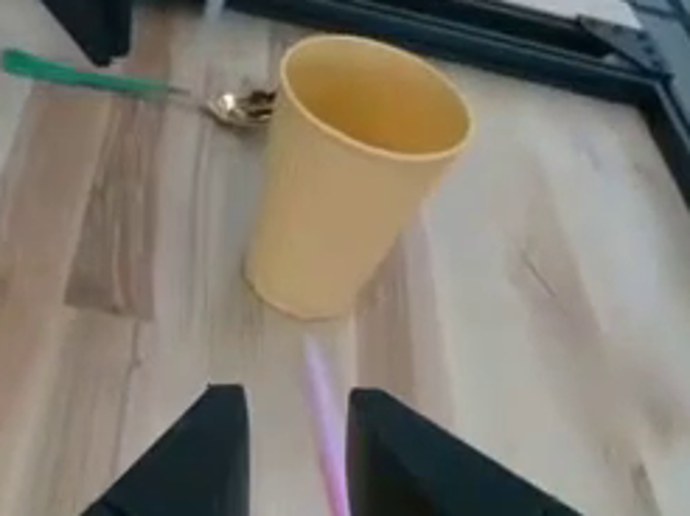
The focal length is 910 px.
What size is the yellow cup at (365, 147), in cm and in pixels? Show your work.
Actual size ~ 12.0 cm
Edge pixels: (335, 315), (385, 45)
Size in the image = sqrt((385 - 335)**2 + (315 - 45)**2) = 275 px
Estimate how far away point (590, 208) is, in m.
0.53
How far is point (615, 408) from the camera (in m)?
0.42
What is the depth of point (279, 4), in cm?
60.4
